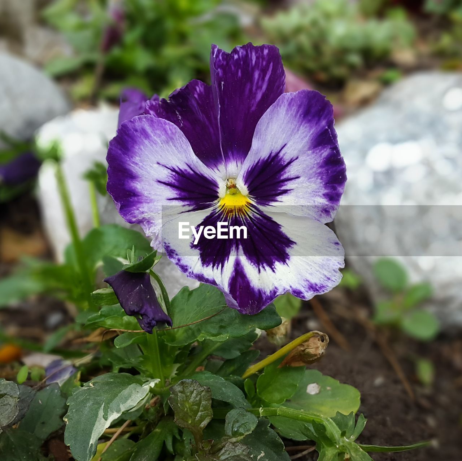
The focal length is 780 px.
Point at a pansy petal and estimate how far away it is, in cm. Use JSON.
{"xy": [260, 258], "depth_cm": 20.2}
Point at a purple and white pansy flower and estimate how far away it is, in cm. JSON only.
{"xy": [236, 180], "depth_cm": 20.6}
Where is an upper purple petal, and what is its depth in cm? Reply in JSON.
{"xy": [296, 158], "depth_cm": 19.6}
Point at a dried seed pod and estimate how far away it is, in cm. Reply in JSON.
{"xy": [307, 351], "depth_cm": 22.0}
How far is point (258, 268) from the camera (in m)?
0.201
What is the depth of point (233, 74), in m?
0.200
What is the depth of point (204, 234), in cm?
20.3
